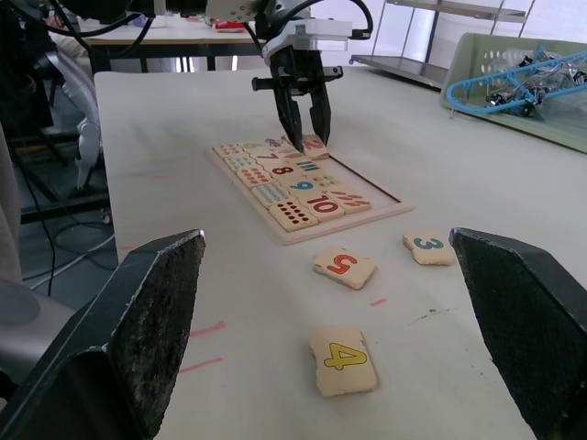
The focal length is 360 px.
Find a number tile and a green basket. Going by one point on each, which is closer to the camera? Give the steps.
Number tile: pixel (347, 268), depth: about 22.9 cm
Green basket: pixel (559, 121), depth: about 52.6 cm
Depths: 22.9 < 52.6
Closer: number tile
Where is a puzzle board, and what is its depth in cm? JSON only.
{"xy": [386, 203], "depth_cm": 31.1}
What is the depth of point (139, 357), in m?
0.063
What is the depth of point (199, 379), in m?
0.164
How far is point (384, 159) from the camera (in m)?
0.393
